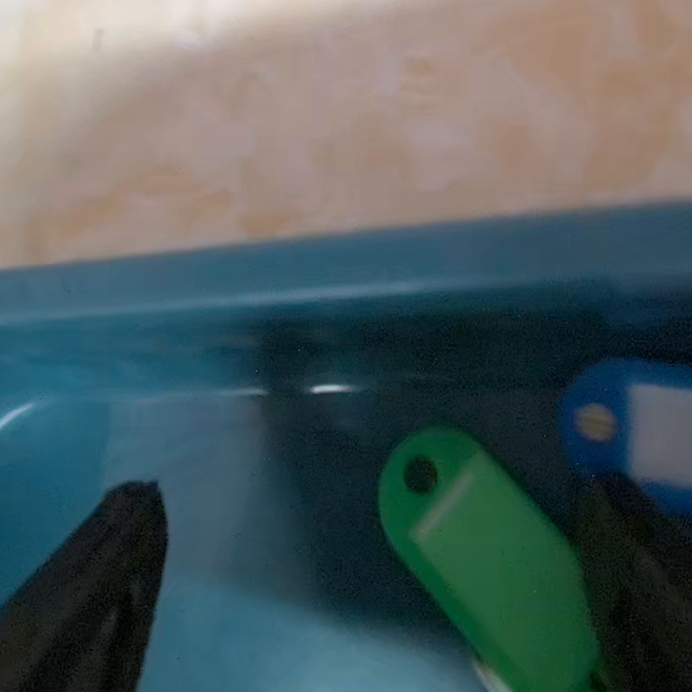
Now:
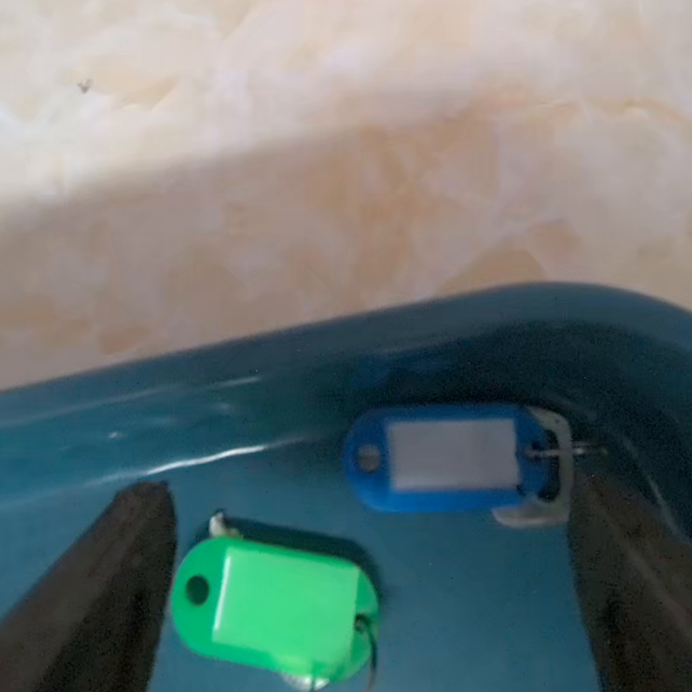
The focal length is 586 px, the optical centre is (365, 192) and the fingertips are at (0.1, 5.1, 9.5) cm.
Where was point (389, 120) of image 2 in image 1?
out of view
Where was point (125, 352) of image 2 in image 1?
[273, 239]
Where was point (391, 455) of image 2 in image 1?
[632, 426]
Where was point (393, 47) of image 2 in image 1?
out of view
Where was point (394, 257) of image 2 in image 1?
[651, 148]
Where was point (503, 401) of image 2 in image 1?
out of view
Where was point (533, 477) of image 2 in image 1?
out of view
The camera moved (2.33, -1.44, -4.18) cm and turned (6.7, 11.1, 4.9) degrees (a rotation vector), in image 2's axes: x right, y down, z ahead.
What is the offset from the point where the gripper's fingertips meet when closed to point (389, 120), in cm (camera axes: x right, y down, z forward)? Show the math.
In image 1: out of view, so can't triangulate
Depth by eye ≈ 17.2 cm
Right of the camera = (x - centre x) × depth / focal length = (389 - 365) × 17.2 / 586 = 0.7 cm
Down from the camera = (y - centre y) × depth / focal length = (120 - 192) × 17.2 / 586 = -2.1 cm
Offset = (right, down, depth) - fingertips = (0.7, -2.1, 17.2) - (0.1, 5.1, 9.5) = (0.6, -7.2, 7.7) cm
Would the fingertips close on that exact spot? no
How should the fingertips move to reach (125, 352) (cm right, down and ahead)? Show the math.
In image 1: (273, 239)
Lens distortion: small
With the camera's turn undone = (273, 239) rotated by (-6.7, -11.1, -4.9) degrees = (157, 327)
Parallax in x = 157 - 125 = 32 px
Pixels from centre = 157 - 365 = -208 px
Depth = (focal length × move right - pixels from centre × move ahead) / parallax = (586 × 2.33 - (-208) × (-4.18)) / 32 = (1365.38 - 869.44) / 32 = 495.94 / 32 = 15.5 cm
Right of the camera ≈ -6.3 cm
Down from the camera ≈ 3.9 cm
Offset = (right, down, depth) - fingertips = (-6.3, 3.9, 15.5) - (0.1, 5.1, 9.5) = (-6.4, -1.2, 6.0) cm
Would the fingertips close on that exact spot? no
